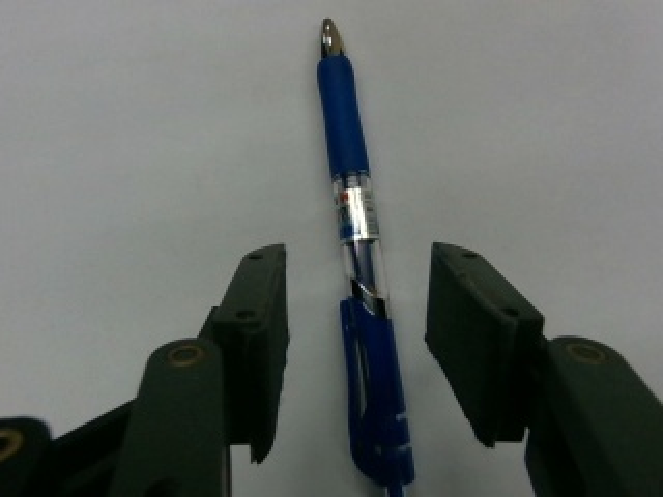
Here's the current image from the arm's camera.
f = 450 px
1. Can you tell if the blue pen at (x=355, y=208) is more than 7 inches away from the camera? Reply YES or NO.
NO
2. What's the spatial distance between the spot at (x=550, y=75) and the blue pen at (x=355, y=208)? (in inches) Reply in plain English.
Measured point to point, the spot at (x=550, y=75) and the blue pen at (x=355, y=208) are 3.1 inches apart.
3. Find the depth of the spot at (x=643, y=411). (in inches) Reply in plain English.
The spot at (x=643, y=411) lies at roughly 2.3 inches from the camera.
